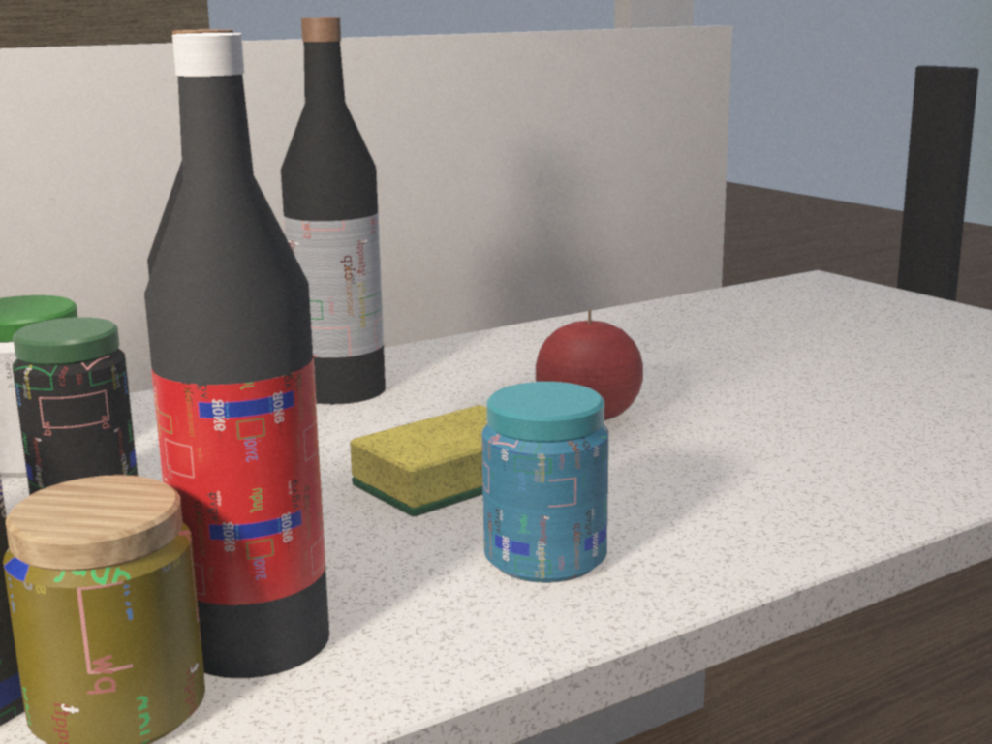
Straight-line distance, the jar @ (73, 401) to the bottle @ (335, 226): 28.4 centimeters.
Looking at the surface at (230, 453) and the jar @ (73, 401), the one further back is the jar @ (73, 401).
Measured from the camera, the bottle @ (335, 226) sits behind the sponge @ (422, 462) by 17.5 centimeters.
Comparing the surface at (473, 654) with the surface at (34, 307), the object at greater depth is the surface at (34, 307).
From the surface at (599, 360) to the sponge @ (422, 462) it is 18.7 centimeters.
